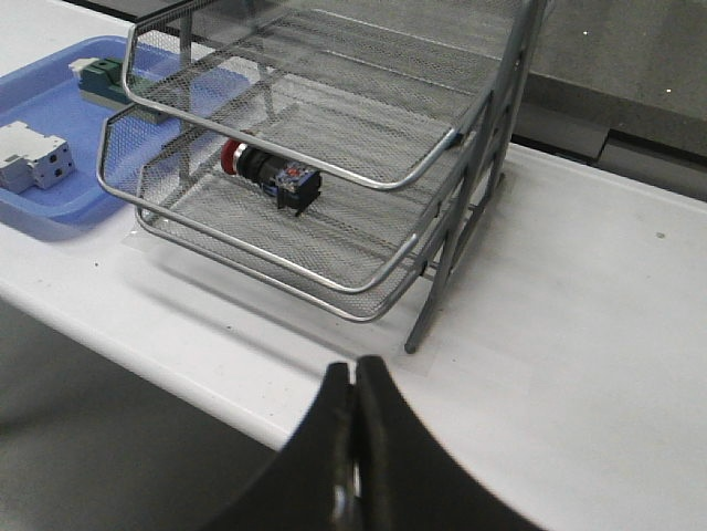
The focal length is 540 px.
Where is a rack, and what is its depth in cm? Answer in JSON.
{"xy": [393, 99], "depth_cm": 43.8}
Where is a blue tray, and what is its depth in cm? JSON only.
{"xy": [40, 96], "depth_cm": 66.3}
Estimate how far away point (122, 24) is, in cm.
81.6
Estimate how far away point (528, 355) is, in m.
0.450
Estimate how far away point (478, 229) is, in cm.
55.7
